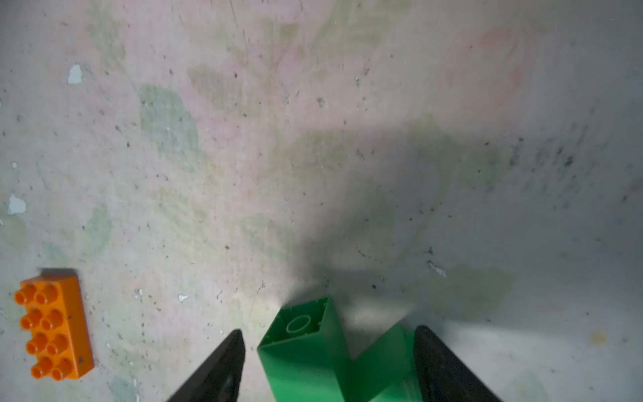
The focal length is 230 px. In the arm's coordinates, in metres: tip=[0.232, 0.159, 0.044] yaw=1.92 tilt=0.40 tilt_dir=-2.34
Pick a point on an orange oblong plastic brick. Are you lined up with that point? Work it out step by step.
Orange oblong plastic brick: at (61, 353)
Going straight down, the gripper lands at: (326, 328)
Error right in the picture ≈ -0.174 m
Error up in the picture ≈ -0.041 m
Picture right, in the arm's axes = (cos(yaw), sin(yaw)) = (cos(1.92), sin(1.92)) = (-0.342, 0.940)
Picture up, in the arm's axes = (-sin(yaw), cos(yaw)) = (-0.940, -0.342)
Move = error right * picture right + error up * picture up = -0.174 * (-0.342, 0.940) + (-0.041) * (-0.940, -0.342) = (0.098, -0.150) m
Goal = tip + move = (0.232, 0.159) + (0.098, -0.150) = (0.330, 0.009) m
Length of the move = sqrt(0.098^2 + (-0.150)^2) = 0.179 m
Lined up (within 0.02 m)? 0.179 >= 0.02, so no
